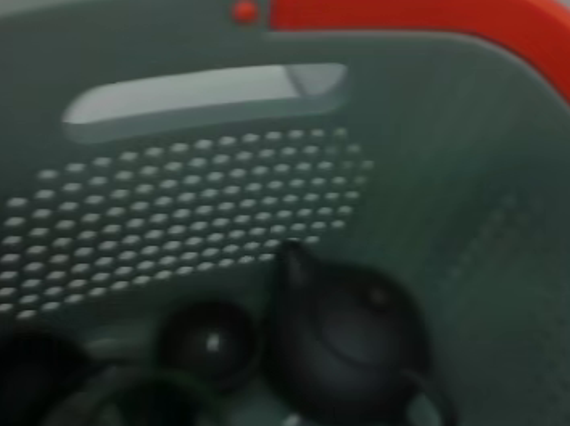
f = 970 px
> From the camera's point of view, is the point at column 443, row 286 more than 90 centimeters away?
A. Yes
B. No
B. No
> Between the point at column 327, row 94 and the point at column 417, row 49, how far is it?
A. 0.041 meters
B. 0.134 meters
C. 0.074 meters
A. 0.041 meters
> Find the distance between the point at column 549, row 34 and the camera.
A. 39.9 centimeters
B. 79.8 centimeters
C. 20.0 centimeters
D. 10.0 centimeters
A. 39.9 centimeters
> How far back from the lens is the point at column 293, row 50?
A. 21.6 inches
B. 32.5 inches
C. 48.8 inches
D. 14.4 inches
D. 14.4 inches
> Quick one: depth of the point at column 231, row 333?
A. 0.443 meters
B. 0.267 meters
A. 0.443 meters
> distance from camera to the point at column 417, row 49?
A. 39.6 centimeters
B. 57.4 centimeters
A. 39.6 centimeters
